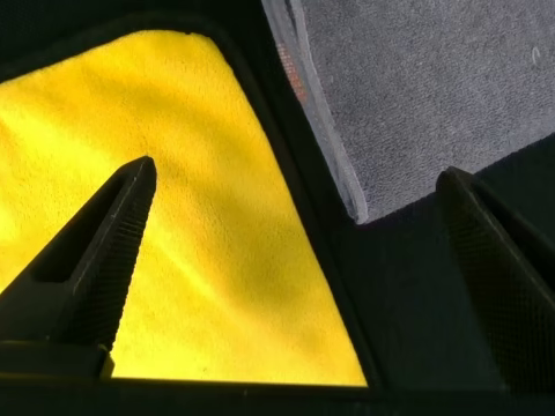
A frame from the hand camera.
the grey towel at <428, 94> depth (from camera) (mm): 193
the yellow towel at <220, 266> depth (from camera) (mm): 205
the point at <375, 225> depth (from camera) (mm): 220
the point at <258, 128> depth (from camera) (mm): 197
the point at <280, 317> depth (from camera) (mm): 215
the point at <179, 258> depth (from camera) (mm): 201
